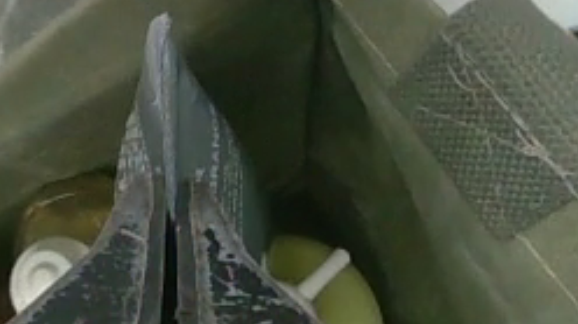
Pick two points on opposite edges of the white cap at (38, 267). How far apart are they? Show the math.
True size ≈ 2.5 cm
Opposite edges: (10, 292), (71, 239)
Apparent size = √((71 − 10)² + (292 − 239)²) = 81 px
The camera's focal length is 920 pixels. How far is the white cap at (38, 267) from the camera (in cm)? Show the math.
Depth = focal length × true size ÷ apparent size = 920 × 2.5 ÷ 81 = 28.4 cm
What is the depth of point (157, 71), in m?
0.149
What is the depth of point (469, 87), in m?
0.171
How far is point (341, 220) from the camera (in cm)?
36.3
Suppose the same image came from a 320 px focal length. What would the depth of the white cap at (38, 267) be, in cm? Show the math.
Depth = focal length × true size ÷ apparent size = 320 × 2.5 ÷ 81 = 9.9 cm
